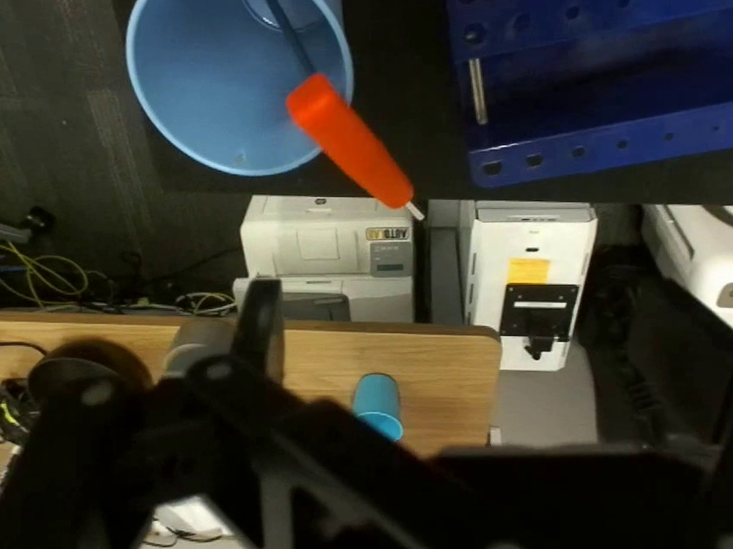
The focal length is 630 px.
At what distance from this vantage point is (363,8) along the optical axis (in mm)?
362

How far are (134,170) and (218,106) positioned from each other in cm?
137.4

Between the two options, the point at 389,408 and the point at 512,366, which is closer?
the point at 389,408

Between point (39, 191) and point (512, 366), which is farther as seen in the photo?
point (39, 191)

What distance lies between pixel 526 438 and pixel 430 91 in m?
1.30

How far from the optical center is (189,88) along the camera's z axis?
0.931 feet

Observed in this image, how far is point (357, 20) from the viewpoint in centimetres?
36.6

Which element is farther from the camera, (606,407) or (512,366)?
(606,407)

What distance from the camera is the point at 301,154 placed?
279mm

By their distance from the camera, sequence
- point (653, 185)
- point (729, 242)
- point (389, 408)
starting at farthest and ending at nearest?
1. point (729, 242)
2. point (389, 408)
3. point (653, 185)

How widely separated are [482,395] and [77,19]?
1.12 meters

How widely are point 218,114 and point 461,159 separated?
18.2cm

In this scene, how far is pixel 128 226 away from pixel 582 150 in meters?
1.54

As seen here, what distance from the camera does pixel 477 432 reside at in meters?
1.00

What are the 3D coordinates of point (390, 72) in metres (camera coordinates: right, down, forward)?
(0.014, -0.123, 0.385)

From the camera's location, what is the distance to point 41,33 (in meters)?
1.35

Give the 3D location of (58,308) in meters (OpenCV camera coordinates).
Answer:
(-0.918, 0.102, 1.874)

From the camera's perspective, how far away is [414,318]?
1.50 meters

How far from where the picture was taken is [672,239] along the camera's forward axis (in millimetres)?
1256

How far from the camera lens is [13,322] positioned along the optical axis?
3.032ft

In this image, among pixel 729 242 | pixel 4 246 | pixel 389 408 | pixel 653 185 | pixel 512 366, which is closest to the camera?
pixel 653 185

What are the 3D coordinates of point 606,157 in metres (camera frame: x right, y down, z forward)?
(0.123, -0.060, 0.330)

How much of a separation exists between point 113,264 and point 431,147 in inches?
61.25
